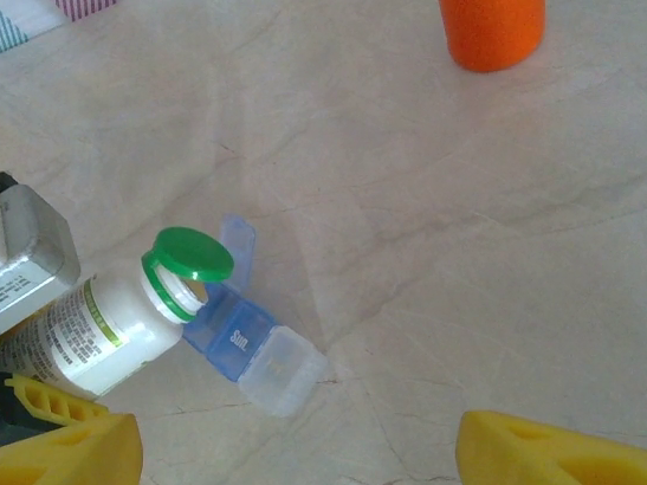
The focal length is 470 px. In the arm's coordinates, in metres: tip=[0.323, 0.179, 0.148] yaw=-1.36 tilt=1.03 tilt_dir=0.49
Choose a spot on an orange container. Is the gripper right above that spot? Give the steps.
Orange container: at (492, 14)
Spot straight below the gripper: (433, 480)
Offset right in the picture ≈ 0.072 m
Offset up in the picture ≈ 0.215 m
Picture right, in the arm's axes = (cos(yaw), sin(yaw)) = (cos(-1.36), sin(-1.36)) = (0.209, -0.978)
Picture up, in the arm's axes = (-sin(yaw), cos(yaw)) = (0.978, 0.209)
Move = offset right × picture right + offset up × picture up = 0.072 × (0.209, -0.978) + 0.215 × (0.978, 0.209) = (0.225, -0.025) m
Goal = tip + move = (0.323, 0.179) + (0.225, -0.025) = (0.548, 0.154) m
Distance to move = √(0.225² + (-0.025)²) = 0.226 m
Lined up (within 0.02 m)? 0.226 ≥ 0.02, so no
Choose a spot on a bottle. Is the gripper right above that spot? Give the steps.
Bottle: at (111, 325)
Spot straight below the gripper: (433, 480)
Offset right in the picture ≈ -0.112 m
Offset up in the picture ≈ 0.060 m
Picture right, in the arm's axes = (cos(yaw), sin(yaw)) = (cos(-1.36), sin(-1.36)) = (0.209, -0.978)
Picture up, in the arm's axes = (-sin(yaw), cos(yaw)) = (0.978, 0.209)
Move = offset right × picture right + offset up × picture up = -0.112 × (0.209, -0.978) + 0.060 × (0.978, 0.209) = (0.035, 0.122) m
Goal = tip + move = (0.323, 0.179) + (0.035, 0.122) = (0.358, 0.301) m
Distance to move = √(0.035² + 0.122²) = 0.127 m
Lined up (within 0.02 m)? 0.127 ≥ 0.02, so no
